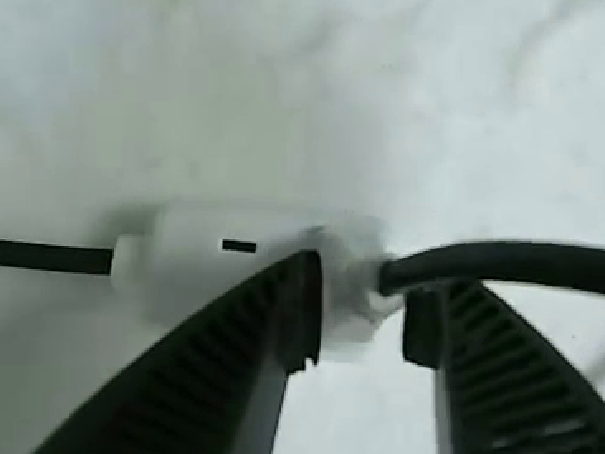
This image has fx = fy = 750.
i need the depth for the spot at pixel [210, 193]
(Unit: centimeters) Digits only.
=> 17.1
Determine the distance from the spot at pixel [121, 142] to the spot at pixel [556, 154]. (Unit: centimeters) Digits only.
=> 10.0
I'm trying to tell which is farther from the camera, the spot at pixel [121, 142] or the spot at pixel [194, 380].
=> spot at pixel [121, 142]
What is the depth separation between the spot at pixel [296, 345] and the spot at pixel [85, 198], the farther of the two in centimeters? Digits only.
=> 4.6
